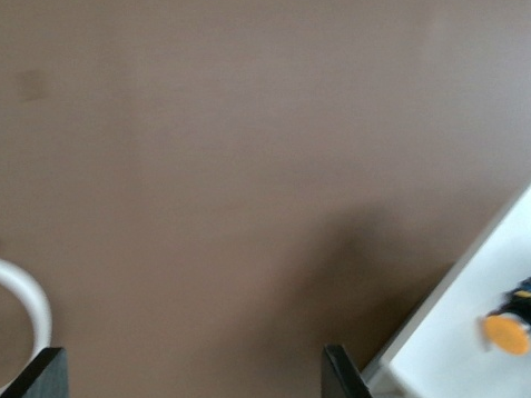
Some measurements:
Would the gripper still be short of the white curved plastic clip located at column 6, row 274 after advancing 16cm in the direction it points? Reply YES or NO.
YES.
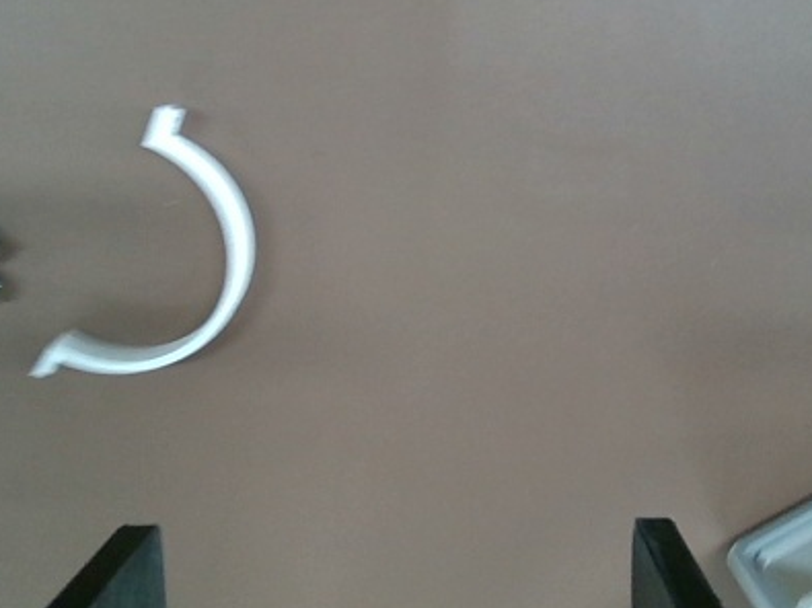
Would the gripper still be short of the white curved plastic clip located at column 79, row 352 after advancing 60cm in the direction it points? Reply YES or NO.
NO.
